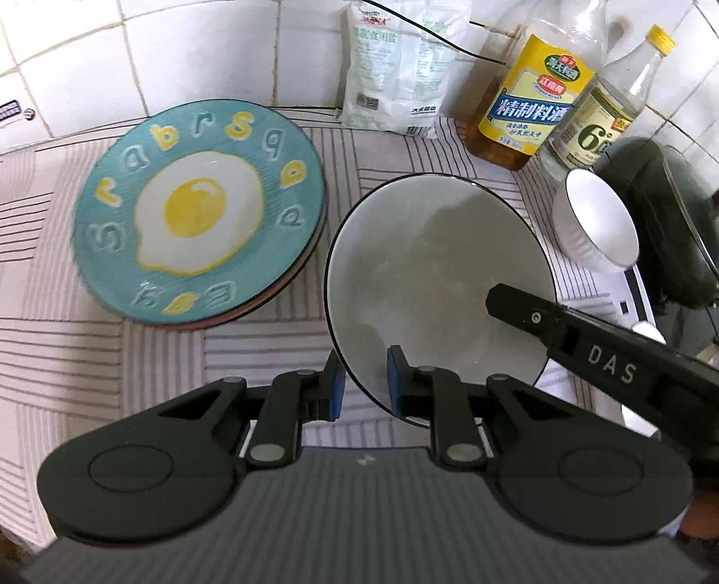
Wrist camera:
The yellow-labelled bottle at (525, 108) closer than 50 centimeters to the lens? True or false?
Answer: true
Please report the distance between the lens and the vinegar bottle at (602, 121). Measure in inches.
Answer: 10.3 inches
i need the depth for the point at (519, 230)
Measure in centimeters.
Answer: 16.9 centimeters
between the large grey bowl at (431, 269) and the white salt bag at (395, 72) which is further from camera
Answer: the white salt bag
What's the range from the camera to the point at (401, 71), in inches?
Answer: 9.6 inches
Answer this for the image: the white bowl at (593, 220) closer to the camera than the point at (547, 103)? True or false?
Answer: false
